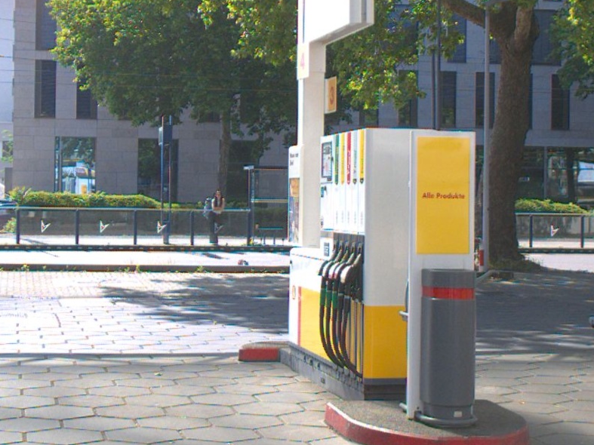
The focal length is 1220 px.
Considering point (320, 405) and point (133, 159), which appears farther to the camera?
point (133, 159)

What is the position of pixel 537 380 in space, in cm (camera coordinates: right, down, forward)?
(201, 126, 1048)

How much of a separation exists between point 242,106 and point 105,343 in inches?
1925

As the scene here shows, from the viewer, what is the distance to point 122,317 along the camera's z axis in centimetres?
1579

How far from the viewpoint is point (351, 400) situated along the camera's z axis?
27.5 feet

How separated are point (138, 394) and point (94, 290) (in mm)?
11104

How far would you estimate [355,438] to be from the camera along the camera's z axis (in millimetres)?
7811

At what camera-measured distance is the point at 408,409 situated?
8.10m

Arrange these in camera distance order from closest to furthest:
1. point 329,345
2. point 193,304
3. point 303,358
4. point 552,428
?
point 552,428 → point 329,345 → point 303,358 → point 193,304

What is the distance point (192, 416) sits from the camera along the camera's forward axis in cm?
839

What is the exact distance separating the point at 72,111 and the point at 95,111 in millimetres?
1392

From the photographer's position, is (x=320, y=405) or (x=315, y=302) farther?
(x=315, y=302)

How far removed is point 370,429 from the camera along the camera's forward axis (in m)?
7.62

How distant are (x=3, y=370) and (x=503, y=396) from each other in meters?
4.23

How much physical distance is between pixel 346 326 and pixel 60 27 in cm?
5327

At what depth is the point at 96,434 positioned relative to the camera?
25.8 ft

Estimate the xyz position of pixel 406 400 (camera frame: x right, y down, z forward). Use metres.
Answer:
(0.76, 1.18, 8.62)

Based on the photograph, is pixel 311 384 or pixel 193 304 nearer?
pixel 311 384

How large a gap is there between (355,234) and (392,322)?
79 cm

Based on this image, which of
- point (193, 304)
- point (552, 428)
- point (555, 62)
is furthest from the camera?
point (555, 62)

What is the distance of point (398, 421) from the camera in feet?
25.3

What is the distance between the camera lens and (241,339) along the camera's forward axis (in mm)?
13387

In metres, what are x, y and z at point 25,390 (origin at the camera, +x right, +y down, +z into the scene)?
(-2.12, 1.25, 9.41)
